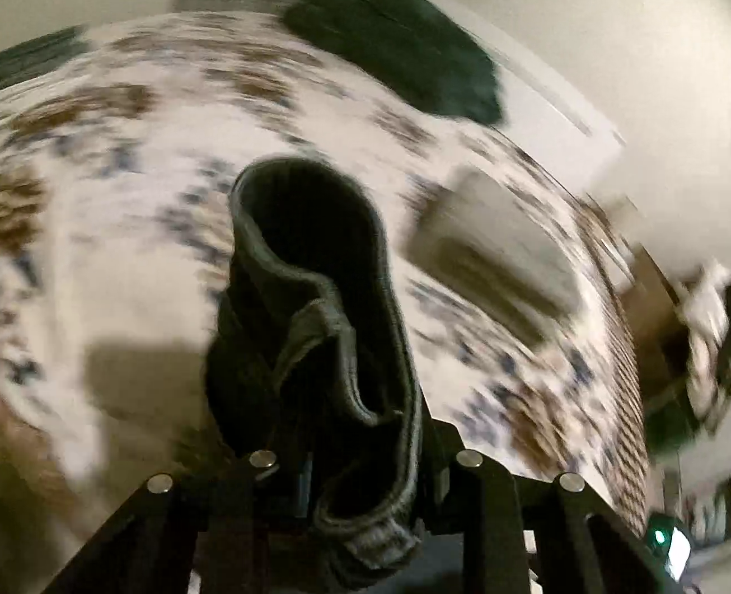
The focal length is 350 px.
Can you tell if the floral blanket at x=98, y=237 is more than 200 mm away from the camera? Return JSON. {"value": true}
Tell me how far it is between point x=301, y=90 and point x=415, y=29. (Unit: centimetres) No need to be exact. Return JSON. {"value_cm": 74}
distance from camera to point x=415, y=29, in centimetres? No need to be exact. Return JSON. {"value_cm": 105}
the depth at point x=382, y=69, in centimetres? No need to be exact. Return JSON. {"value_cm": 103}
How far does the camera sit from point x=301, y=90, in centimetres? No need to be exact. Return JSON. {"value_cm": 72}
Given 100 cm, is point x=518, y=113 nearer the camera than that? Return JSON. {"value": false}
